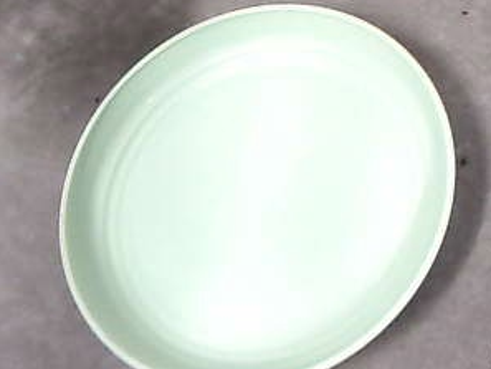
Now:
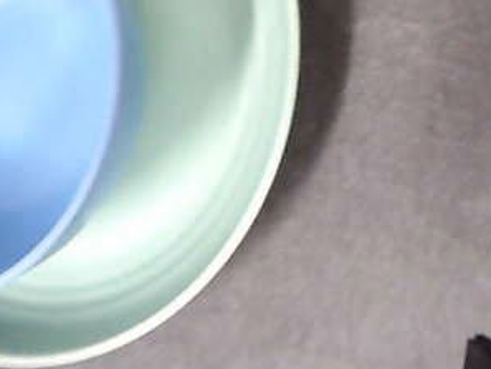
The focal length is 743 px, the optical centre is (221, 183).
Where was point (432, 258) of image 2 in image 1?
out of view
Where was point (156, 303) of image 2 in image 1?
[323, 359]
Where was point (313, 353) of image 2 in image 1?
out of view
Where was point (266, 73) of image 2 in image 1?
[424, 211]
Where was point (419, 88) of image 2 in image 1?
out of view
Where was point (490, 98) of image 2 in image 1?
out of view
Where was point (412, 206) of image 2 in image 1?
out of view
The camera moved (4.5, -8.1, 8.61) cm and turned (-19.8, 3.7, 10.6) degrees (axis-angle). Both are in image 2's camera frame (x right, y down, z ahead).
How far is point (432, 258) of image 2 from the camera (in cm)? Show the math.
In image 1: out of view, so can't triangulate
Estimated depth ~ 22.7 cm
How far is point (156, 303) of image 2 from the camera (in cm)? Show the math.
In image 1: (323, 359)
Lens distortion: small
With the camera's turn undone = (323, 359) rotated by (19.8, -3.7, -10.6) degrees = (279, 83)
Disparity in y = 83 - 303 = -220 px
Pixels from centre = 83 - 183 = -100 px
Depth = (focal length * move down - pixels from centre * move ahead) / disparity = (743 * (-8.1) - (-100) * 8.61) / (-220) = (-6018.3 - (-861)) / (-220) = -5157.3 / (-220) = 23.4 cm
